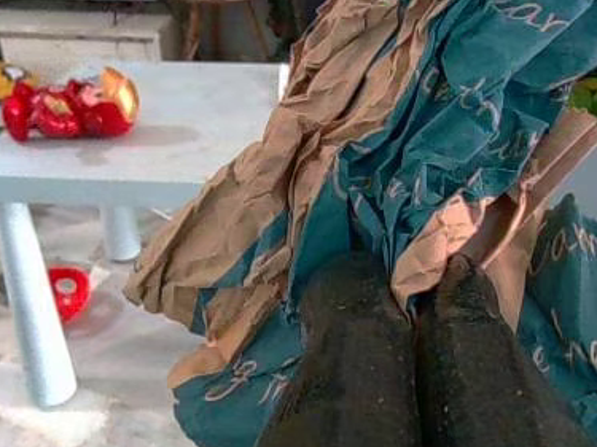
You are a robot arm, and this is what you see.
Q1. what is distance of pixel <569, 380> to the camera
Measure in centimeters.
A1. 11 centimeters.

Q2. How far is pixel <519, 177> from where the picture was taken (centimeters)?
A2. 10 centimeters.

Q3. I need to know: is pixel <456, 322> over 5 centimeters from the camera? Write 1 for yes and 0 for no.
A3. 1

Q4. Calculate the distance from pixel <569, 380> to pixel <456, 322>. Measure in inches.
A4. 2 inches.

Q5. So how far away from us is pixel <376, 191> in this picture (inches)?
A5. 4 inches.

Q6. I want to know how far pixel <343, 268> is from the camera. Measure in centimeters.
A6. 9 centimeters.

